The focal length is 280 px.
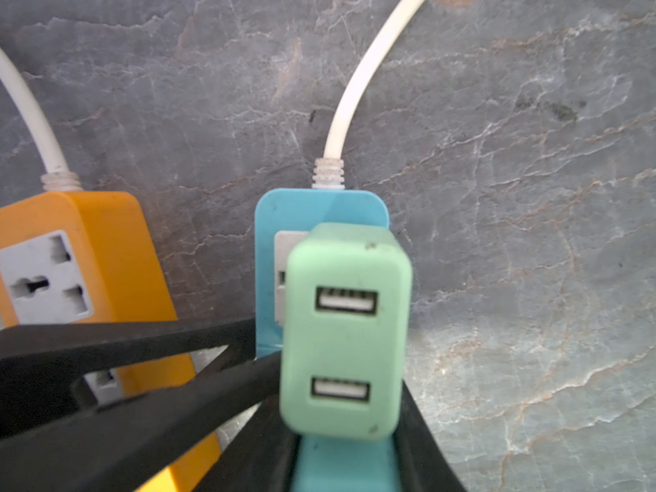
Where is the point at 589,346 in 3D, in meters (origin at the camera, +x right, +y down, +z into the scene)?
(0.122, 0.044, 0.123)

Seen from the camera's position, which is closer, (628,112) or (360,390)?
(360,390)

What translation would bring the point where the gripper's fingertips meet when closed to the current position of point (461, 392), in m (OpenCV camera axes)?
(0.061, 0.019, 0.038)

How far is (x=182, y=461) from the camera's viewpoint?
0.423 ft

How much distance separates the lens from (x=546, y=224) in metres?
0.12

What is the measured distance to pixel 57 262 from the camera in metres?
0.12

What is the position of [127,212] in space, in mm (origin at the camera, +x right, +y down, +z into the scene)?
(-92, -15, 133)

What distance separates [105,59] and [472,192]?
0.18 m

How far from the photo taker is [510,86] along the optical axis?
11.2 cm

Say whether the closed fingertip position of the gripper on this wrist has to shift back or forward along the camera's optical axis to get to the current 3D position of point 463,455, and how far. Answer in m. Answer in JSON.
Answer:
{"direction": "forward", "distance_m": 0.042}

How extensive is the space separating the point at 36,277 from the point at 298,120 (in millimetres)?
123

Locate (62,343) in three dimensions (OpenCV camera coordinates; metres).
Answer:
(-0.077, 0.027, 0.086)

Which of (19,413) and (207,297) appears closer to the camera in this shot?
(19,413)

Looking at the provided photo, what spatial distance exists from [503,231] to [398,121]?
66 millimetres

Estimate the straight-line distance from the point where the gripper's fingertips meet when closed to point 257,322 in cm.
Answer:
3.9

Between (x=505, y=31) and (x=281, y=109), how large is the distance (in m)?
0.10

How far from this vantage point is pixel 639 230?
0.11m

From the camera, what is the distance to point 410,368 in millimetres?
135

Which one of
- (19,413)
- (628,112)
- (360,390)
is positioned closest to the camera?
(360,390)

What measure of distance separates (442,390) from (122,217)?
168mm

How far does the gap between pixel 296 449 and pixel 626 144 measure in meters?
0.17

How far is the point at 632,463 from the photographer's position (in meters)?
0.13

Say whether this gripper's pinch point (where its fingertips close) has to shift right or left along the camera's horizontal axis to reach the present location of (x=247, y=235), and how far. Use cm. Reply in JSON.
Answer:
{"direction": "left", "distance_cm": 4.3}

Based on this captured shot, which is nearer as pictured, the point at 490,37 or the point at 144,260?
the point at 490,37

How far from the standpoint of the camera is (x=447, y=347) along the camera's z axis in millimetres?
132

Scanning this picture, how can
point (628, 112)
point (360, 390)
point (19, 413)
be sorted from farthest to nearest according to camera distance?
point (628, 112)
point (19, 413)
point (360, 390)

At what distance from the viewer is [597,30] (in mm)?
105
